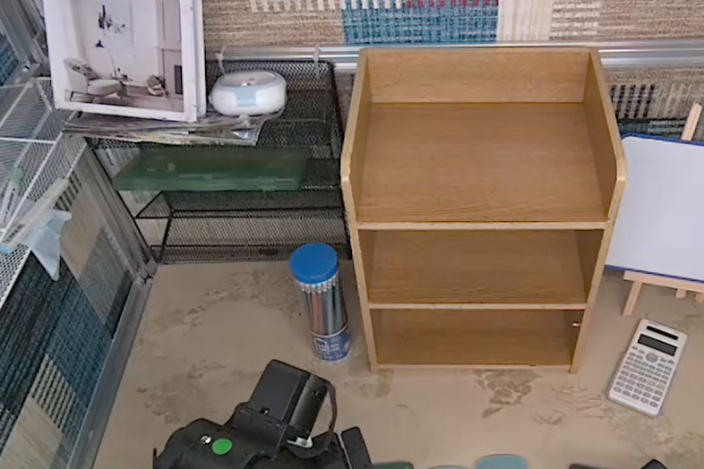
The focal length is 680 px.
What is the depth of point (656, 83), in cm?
102.9
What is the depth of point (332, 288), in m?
0.961
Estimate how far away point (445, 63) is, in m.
0.930
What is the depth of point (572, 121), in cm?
94.0
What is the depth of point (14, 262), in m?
0.757
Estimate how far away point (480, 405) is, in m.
1.038
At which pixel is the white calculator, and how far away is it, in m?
(645, 377), 1.042 m
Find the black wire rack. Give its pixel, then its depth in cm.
(287, 191), 95.9 cm
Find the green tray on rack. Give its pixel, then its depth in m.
(154, 168), 1.008 m
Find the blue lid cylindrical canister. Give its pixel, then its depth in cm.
(314, 267), 93.8 cm
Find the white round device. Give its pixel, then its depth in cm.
(234, 93), 87.8 cm
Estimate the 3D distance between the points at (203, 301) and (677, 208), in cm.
78.7
